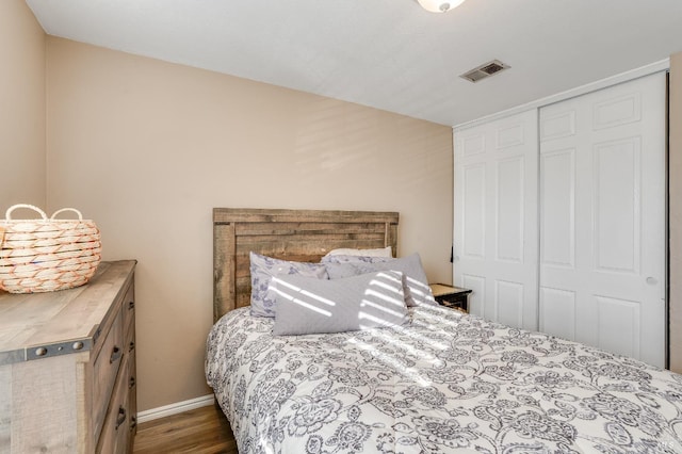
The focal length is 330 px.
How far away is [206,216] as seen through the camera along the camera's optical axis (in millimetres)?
2311

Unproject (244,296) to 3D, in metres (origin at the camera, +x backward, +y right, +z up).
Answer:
(-2.40, -0.70, -0.50)

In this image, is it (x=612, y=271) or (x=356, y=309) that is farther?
(x=612, y=271)

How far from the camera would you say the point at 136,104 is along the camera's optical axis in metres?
2.12

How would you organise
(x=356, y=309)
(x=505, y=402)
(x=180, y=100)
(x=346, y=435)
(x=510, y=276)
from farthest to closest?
(x=510, y=276) → (x=180, y=100) → (x=356, y=309) → (x=505, y=402) → (x=346, y=435)

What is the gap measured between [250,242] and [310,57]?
4.36 feet

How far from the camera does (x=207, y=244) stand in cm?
232

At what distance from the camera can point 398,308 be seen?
1.98 meters

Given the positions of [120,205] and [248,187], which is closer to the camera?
[120,205]

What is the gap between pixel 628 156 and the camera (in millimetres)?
2355

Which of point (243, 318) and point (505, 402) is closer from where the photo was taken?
point (505, 402)

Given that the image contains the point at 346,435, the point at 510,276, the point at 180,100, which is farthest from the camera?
the point at 510,276

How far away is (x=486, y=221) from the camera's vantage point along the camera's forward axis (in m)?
3.30

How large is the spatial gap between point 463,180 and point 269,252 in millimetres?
2210

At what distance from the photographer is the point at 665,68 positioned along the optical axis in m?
2.16

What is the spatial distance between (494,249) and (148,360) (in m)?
3.01

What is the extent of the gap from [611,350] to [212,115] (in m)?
3.34

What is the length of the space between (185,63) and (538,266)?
3.19 metres

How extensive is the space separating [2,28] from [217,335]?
1.77 metres

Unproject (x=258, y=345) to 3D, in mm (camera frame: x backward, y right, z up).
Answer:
(-1622, -404, -581)

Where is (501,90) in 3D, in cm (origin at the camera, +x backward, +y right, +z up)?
(-265, 128, 109)

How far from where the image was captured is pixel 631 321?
233 centimetres

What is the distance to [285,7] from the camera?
1.66 m
